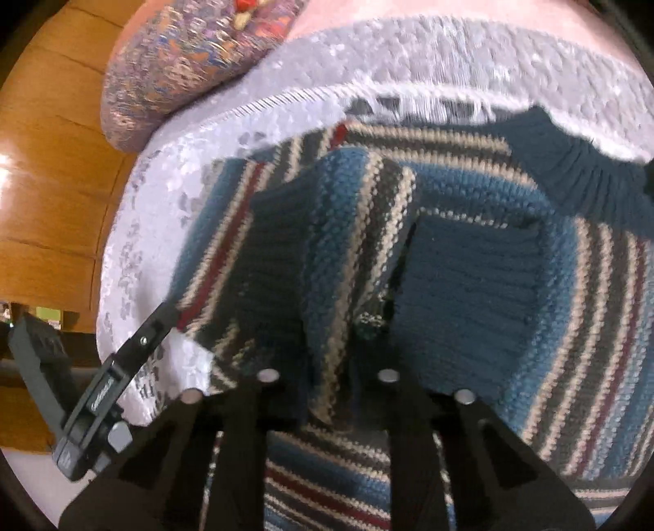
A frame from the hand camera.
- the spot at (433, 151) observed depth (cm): 12.7
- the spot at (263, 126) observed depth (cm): 22.2
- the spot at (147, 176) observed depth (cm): 38.5
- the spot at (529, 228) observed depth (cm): 9.6
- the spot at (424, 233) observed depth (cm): 12.1
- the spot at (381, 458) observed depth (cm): 11.5
